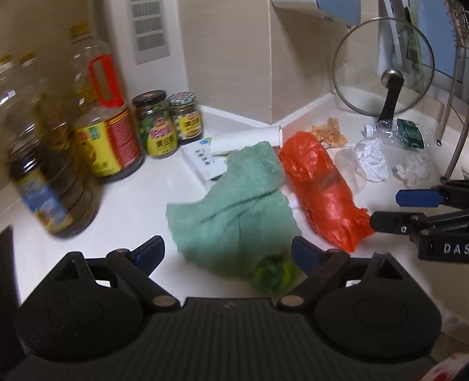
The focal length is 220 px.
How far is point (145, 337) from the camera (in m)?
0.043
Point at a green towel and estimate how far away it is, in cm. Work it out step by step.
Position in the image: (243, 222)
Opposite edges: (175, 242), (285, 196)
Size in the image = sqrt((285 - 175)**2 + (242 - 196)**2) = 119 px
Actual size ~ 14.3 cm
Distance from the camera = focal length * actual size / size in the image = 220 * 14.3 / 119 = 26.4 cm
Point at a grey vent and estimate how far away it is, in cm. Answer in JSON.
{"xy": [150, 39], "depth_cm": 34.4}
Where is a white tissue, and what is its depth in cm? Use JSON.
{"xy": [368, 150], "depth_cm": 31.8}
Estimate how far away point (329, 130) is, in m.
0.371
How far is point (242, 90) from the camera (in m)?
0.365
